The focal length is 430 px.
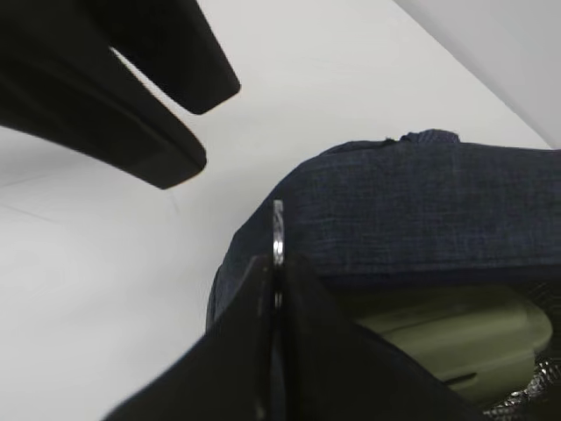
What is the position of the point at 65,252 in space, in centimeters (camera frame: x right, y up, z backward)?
(-16.7, -4.4, -33.4)

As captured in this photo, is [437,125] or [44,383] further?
[437,125]

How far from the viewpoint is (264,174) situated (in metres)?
0.415

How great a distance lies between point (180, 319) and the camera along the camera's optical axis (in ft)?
1.034

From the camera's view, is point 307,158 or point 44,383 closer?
point 44,383

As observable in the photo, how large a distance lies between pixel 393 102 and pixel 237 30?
22.4 centimetres

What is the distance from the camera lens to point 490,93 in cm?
56.3

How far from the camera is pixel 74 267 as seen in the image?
32.8 cm

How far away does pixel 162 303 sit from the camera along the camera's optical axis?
32.0 cm

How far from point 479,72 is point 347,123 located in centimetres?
23.6

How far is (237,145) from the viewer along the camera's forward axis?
0.433 metres

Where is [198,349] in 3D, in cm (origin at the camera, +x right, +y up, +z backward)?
(-1.4, -2.7, -7.4)

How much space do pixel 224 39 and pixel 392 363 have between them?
1.762 feet

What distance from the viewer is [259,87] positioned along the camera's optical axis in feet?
1.633

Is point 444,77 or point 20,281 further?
point 444,77

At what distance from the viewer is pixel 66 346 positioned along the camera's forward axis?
29.3 cm

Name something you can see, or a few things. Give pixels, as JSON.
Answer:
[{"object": "sage-green lunch box", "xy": [464, 337]}, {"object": "ring", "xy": [279, 229]}, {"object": "bag", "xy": [421, 211]}]

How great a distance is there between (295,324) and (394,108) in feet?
1.526
